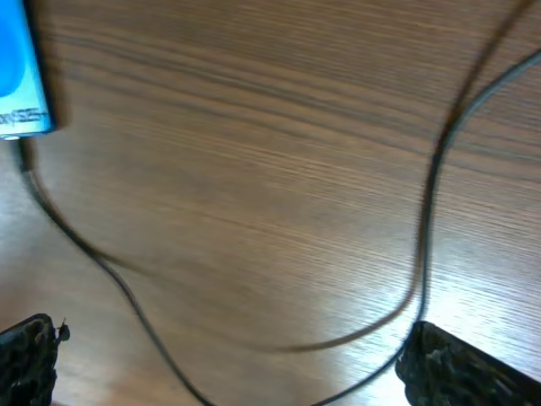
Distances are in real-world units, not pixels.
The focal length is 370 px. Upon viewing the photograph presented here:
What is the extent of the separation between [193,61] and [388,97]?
0.393ft

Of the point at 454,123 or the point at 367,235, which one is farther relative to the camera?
the point at 367,235

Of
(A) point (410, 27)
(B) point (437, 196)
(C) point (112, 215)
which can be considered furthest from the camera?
(C) point (112, 215)

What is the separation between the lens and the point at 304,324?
271 millimetres

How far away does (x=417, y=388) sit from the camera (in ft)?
0.310

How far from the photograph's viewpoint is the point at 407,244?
0.245 metres

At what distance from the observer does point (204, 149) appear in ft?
0.792

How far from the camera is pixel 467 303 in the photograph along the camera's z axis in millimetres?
252

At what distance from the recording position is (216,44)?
0.221 metres

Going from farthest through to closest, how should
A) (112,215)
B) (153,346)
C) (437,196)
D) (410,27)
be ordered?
1. (153,346)
2. (112,215)
3. (437,196)
4. (410,27)

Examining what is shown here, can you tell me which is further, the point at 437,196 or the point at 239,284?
the point at 239,284

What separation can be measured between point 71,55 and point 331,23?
0.558 feet

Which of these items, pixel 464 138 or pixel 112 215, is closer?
pixel 464 138

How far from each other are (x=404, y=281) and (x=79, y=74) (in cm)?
25.9

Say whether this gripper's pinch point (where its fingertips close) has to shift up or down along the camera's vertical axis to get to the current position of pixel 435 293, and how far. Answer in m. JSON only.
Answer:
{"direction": "down", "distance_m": 0.025}

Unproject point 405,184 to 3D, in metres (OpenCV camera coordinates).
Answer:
(0.082, -0.011, 0.234)

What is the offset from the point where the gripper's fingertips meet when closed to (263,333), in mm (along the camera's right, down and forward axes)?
(4, 64, 184)

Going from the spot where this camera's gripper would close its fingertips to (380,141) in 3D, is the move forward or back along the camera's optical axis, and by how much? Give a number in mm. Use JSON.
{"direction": "forward", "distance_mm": 133}

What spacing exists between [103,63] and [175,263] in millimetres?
148

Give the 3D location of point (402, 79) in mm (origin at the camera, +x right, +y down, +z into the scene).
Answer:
(75, -70, 216)

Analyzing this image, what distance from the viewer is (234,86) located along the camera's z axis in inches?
8.96

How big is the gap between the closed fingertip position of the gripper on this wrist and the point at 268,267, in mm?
167

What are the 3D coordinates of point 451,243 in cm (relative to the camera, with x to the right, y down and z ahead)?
(11.3, 2.5, 24.1)

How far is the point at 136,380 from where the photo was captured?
309mm

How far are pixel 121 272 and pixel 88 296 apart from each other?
0.136ft

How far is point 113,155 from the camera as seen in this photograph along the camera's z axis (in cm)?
25.1

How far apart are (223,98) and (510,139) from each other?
0.550 ft
